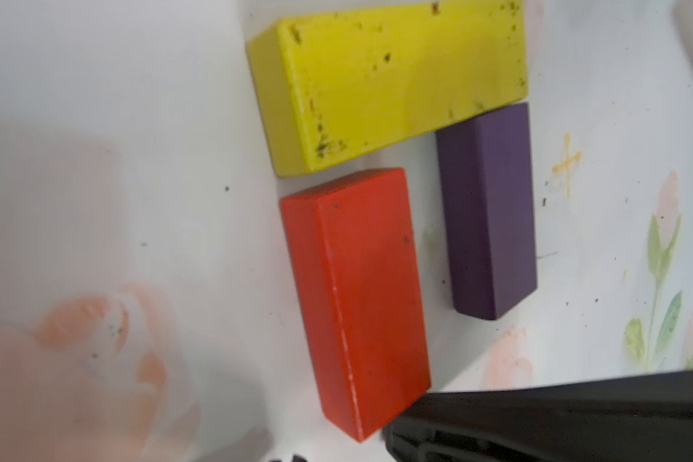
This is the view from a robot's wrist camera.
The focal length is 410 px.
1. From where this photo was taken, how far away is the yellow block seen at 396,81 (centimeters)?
9.6 centimeters
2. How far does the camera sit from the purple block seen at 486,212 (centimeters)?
12.2 centimeters
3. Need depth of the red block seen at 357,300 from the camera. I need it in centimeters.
9.6 centimeters
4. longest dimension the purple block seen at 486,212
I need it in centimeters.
6.0 centimeters
